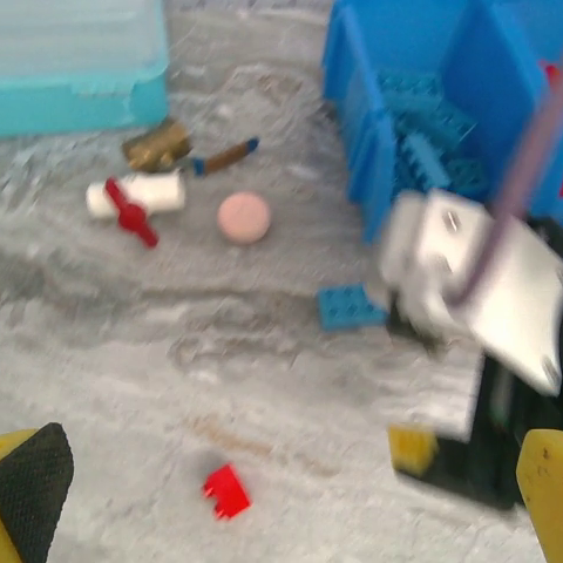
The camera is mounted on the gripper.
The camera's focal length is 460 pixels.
> What move, in centimetres along the camera axes (x right, y down, z forward), would bring the gripper's fingertips exactly to the pink disc?
[-3.8, -9.9, 32.5]
